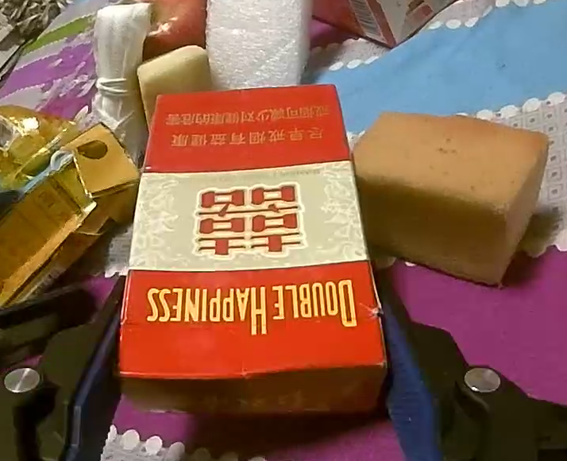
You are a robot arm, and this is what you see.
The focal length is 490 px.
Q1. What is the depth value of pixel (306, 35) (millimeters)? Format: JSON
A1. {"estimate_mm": 214}

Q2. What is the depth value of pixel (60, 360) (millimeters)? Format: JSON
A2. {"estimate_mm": 86}

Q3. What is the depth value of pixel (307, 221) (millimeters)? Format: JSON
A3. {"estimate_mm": 113}

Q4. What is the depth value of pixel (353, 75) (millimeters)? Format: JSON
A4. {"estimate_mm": 205}

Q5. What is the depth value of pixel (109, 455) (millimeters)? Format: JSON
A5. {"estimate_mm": 133}

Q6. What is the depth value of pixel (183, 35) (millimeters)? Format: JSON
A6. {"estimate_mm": 233}

